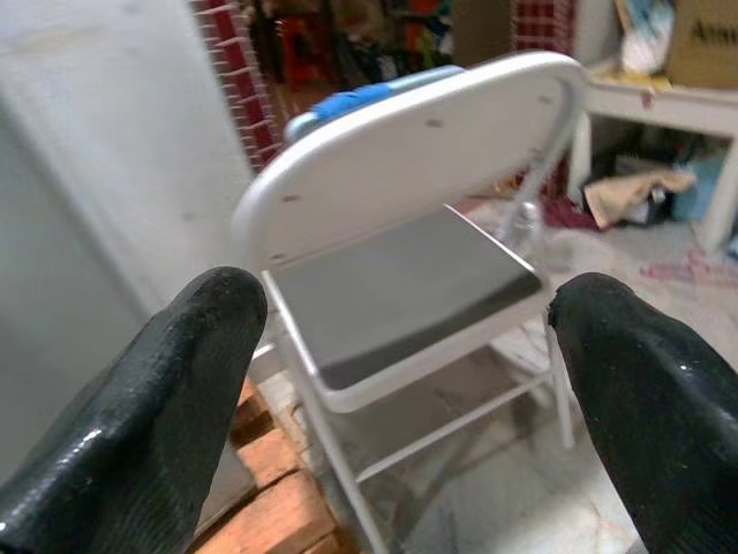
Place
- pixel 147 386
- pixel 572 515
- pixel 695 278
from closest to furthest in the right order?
pixel 147 386 → pixel 572 515 → pixel 695 278

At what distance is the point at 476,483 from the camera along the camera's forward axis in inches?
34.55

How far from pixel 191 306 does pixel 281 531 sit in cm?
73.1

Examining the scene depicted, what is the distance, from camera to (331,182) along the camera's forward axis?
426 millimetres

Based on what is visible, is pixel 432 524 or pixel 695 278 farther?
pixel 695 278

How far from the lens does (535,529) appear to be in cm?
80.1

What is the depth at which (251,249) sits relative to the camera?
44.6 centimetres

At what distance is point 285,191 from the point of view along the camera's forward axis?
1.315 feet

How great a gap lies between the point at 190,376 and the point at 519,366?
42.26 inches

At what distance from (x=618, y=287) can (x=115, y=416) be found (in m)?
0.09

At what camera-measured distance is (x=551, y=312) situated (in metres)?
0.10

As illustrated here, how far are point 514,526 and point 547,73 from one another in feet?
2.41

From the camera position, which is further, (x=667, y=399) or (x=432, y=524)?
(x=432, y=524)

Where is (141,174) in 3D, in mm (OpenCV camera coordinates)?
(-418, -182, 854)

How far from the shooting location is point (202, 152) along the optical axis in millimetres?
890

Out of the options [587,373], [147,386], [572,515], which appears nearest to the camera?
[147,386]

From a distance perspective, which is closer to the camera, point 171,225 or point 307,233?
point 307,233

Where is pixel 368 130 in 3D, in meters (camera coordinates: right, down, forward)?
(0.001, -0.123, 0.399)

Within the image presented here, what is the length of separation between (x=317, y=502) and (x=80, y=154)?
701 mm

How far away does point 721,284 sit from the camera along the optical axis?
1.15 m

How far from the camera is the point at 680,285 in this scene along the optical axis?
1178mm

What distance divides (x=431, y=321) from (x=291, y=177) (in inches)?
13.50

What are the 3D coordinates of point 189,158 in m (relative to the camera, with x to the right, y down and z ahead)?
(-0.340, -0.219, 0.884)
